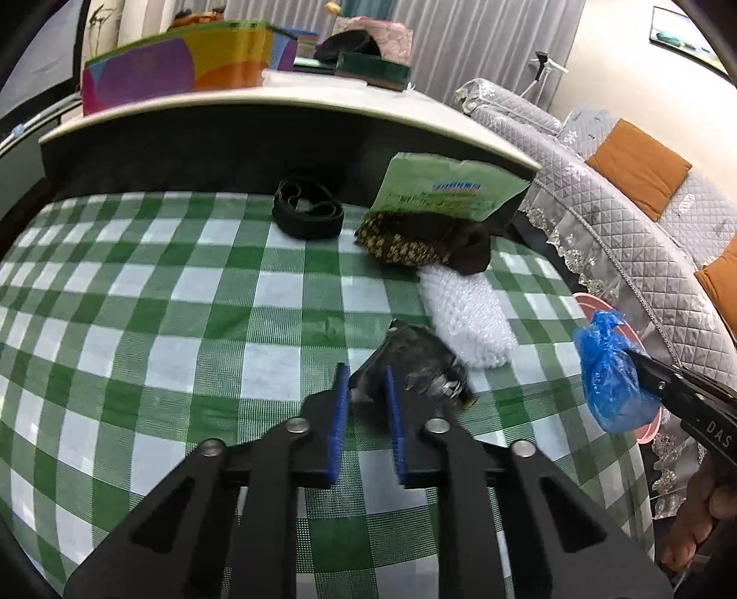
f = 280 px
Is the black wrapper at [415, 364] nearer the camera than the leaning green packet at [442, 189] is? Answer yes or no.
yes
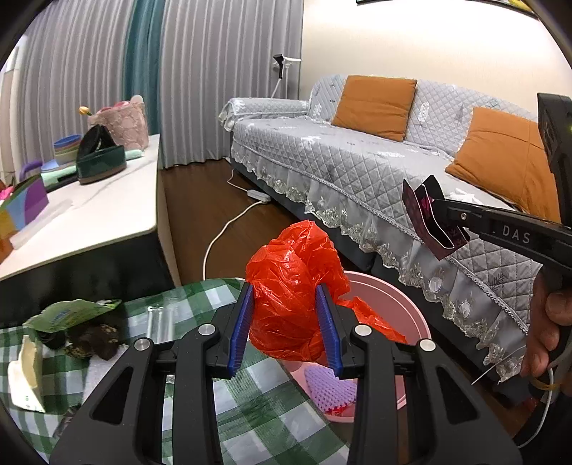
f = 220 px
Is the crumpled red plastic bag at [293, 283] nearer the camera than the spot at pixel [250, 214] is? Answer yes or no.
yes
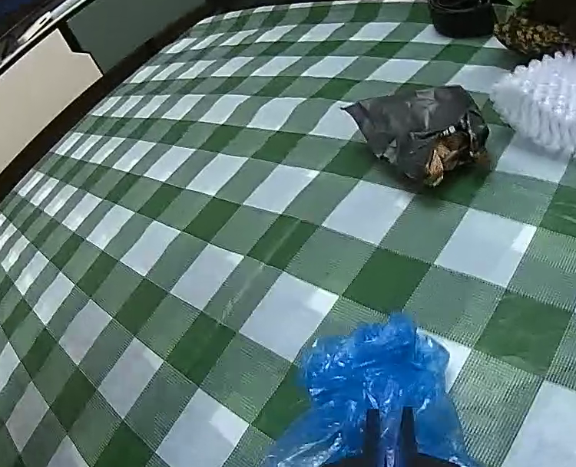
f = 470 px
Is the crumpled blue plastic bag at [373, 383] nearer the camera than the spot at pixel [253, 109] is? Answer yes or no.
yes
